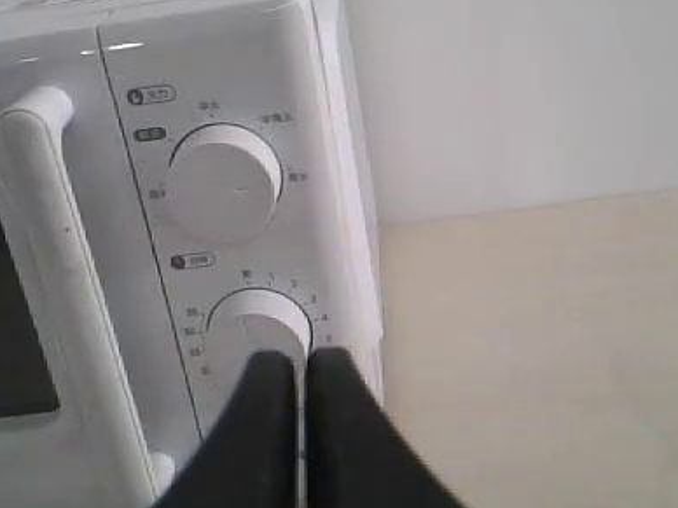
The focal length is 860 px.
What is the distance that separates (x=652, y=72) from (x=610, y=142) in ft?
0.200

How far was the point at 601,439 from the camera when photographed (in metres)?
0.458

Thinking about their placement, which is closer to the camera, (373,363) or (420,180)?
(373,363)

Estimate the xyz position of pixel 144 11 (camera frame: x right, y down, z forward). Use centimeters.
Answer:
(-7.6, -9.5, 32.7)

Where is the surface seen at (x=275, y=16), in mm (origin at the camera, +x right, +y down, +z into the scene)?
(-24, -88, 314)

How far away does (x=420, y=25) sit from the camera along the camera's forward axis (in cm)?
63.4

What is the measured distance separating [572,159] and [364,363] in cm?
35.8

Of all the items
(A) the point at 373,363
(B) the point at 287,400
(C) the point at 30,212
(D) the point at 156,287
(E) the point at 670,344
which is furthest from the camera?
(E) the point at 670,344

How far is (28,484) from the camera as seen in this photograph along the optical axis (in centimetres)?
42.1

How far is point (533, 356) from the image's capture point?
1.732 ft

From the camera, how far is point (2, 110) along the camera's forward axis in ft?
1.093

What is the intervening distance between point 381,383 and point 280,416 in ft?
1.346

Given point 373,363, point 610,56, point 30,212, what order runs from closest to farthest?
point 30,212, point 373,363, point 610,56

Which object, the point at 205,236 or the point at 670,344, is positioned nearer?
the point at 205,236

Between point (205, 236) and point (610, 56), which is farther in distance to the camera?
point (610, 56)

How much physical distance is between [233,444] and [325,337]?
0.943 feet

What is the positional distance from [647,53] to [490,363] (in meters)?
0.279

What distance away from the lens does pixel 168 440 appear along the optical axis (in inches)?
15.98

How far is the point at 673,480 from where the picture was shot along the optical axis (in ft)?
1.402

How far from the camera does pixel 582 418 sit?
1.558ft

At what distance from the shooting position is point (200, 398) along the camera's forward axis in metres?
0.394

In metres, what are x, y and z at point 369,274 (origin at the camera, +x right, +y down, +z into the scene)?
(0.015, 0.010, 0.427)
